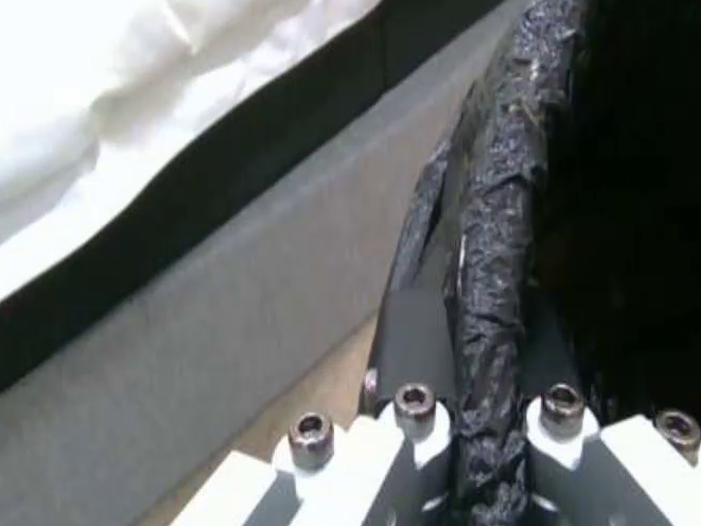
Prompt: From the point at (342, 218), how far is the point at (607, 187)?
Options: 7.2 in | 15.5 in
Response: 15.5 in

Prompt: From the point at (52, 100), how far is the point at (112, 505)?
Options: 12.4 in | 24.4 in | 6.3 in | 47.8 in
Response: 12.4 in

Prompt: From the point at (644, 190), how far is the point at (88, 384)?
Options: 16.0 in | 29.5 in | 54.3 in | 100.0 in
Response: 16.0 in

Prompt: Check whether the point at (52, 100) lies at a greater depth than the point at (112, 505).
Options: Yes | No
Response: No

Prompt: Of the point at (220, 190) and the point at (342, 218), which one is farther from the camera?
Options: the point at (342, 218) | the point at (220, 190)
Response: the point at (342, 218)

